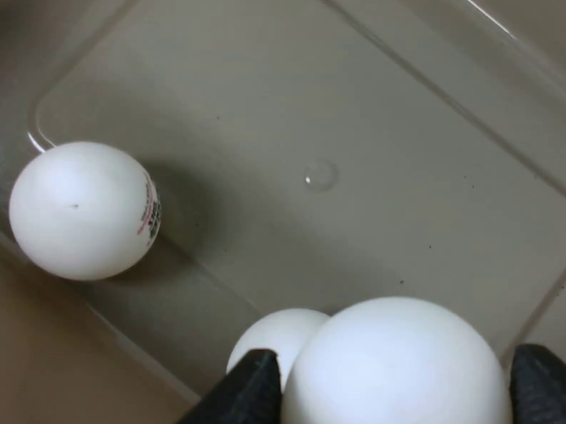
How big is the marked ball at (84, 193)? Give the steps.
Actual size ≈ 4.0 cm
Endpoints: (84, 141), (84, 280)
Size in pixels = 280 - 141 = 139 px
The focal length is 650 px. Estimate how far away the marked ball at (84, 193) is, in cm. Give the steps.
Distance = focal length · actual size / size in pixels = 650 · 4.0 / 139 = 18.7 cm
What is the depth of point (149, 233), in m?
0.193
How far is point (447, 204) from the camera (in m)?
0.221
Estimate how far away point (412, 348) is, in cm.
10.2
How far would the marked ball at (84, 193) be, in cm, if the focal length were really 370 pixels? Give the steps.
Distance = focal length · actual size / size in pixels = 370 · 4.0 / 139 = 10.6 cm
